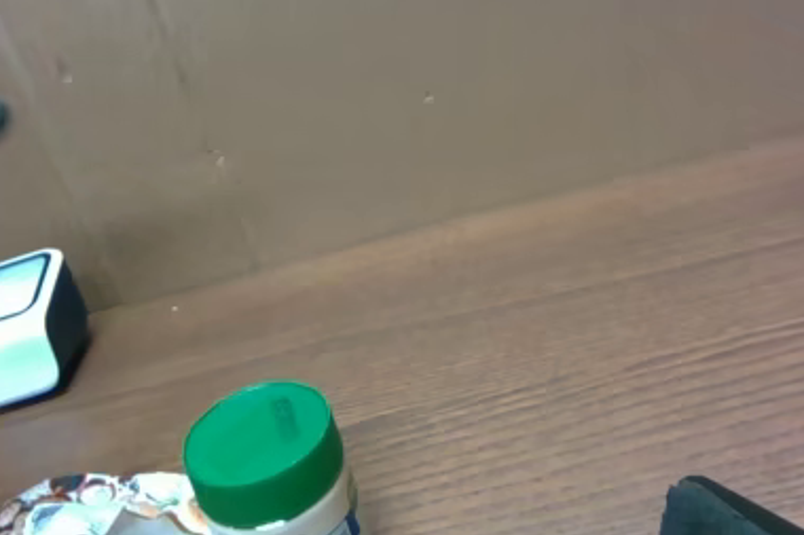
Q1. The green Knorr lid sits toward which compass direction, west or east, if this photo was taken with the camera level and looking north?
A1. West

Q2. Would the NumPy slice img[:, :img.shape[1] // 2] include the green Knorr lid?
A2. Yes

